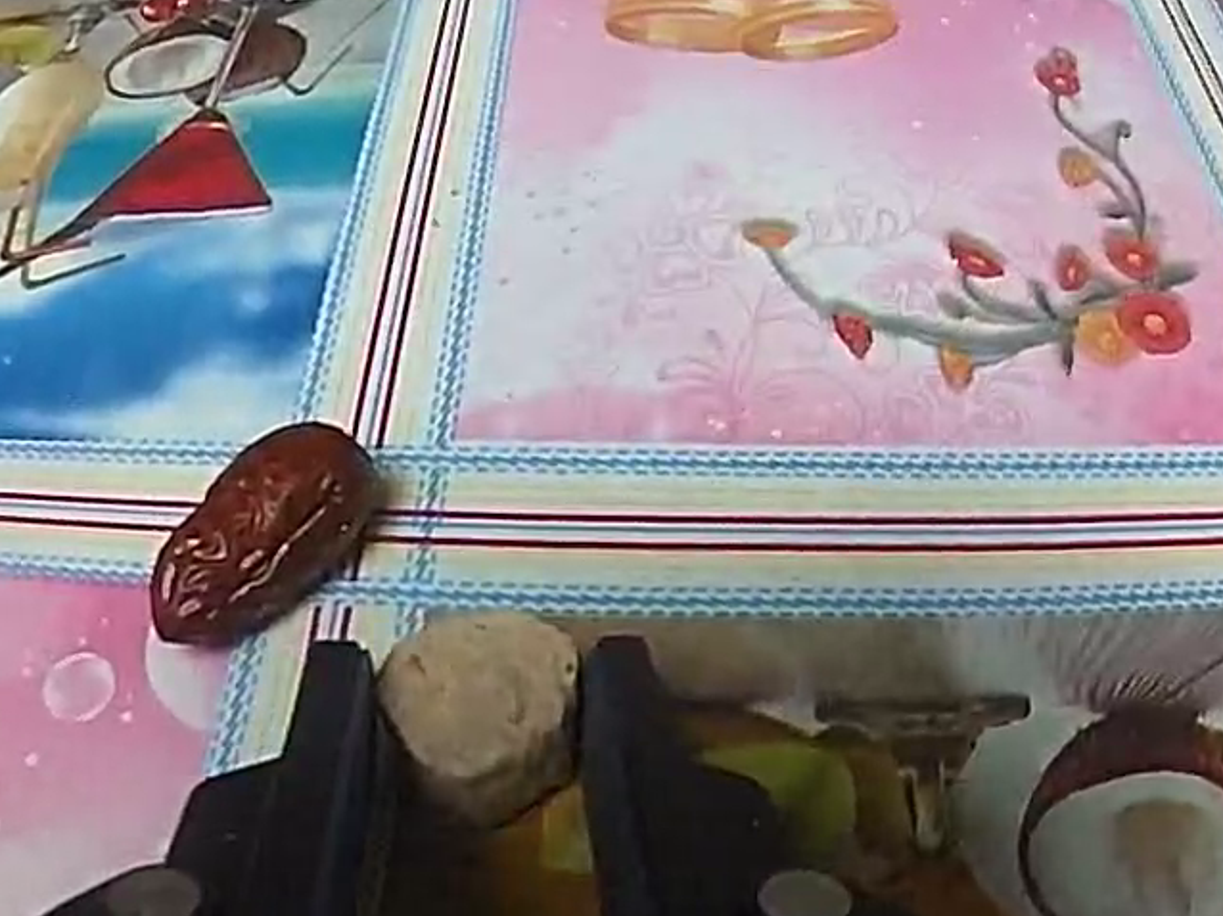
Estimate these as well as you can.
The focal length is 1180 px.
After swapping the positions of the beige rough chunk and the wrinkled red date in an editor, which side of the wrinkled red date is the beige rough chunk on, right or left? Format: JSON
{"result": "left"}
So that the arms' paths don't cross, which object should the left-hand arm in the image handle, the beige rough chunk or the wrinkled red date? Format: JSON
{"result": "the wrinkled red date"}
